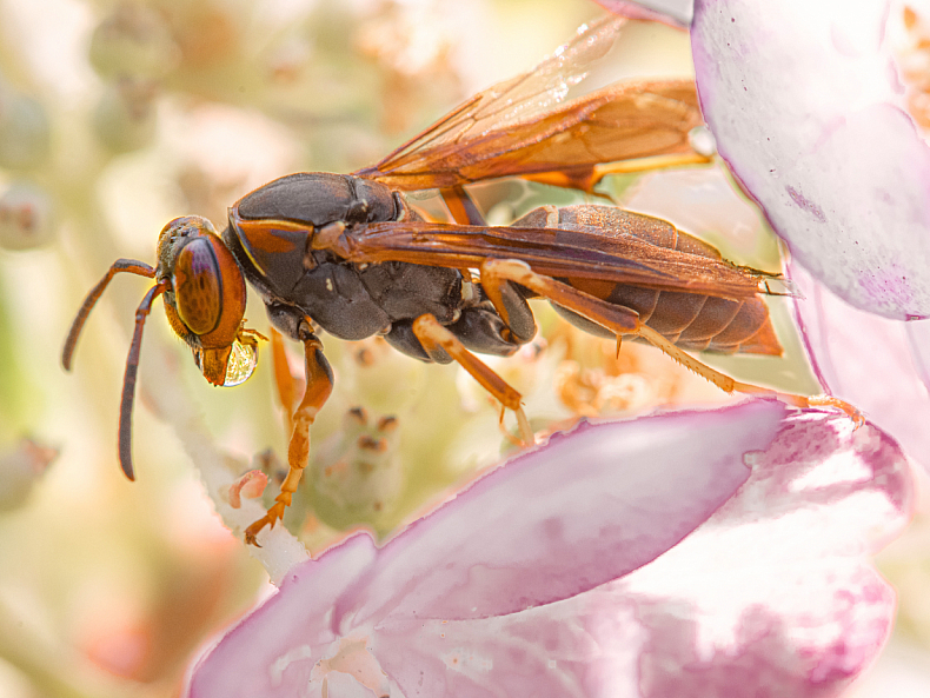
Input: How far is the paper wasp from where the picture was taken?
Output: It's roughly 6.6 centimetres from the lens.
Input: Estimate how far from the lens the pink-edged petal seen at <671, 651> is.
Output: Approximately 5.4 centimetres.
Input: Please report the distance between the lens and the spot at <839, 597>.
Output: I'd say 5.5 centimetres.
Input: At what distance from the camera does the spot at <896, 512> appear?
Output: 5.6 centimetres from the camera.
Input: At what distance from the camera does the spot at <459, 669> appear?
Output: 5.4 centimetres.
